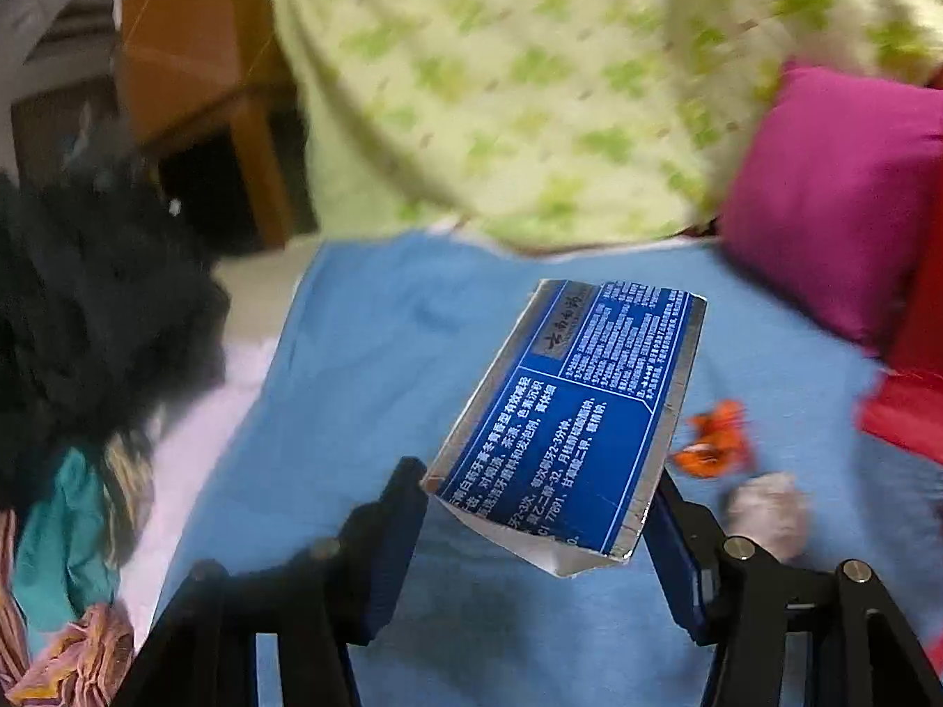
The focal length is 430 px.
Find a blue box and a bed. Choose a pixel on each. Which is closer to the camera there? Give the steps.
Blue box: pixel (570, 422), depth ≈ 10.7 cm
Bed: pixel (402, 338), depth ≈ 53.4 cm
Depths: 10.7 < 53.4
Closer: blue box
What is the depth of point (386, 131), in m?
0.73
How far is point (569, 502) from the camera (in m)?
0.09
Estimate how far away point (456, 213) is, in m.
0.81
